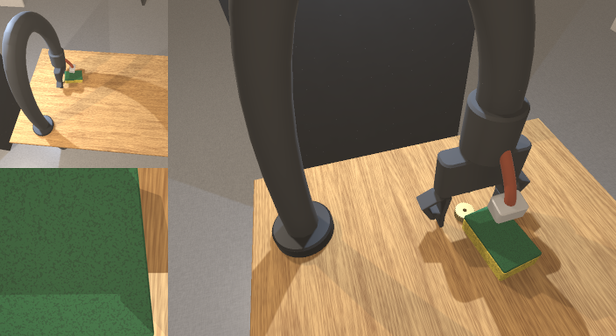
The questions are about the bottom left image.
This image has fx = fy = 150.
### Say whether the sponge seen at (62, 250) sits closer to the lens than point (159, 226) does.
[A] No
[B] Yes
B

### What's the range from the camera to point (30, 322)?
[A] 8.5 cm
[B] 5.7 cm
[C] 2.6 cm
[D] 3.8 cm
B

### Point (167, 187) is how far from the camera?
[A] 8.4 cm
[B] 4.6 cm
A

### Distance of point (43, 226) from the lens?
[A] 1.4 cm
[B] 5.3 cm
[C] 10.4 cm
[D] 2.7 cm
B

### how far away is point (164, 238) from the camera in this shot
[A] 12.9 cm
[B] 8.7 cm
B

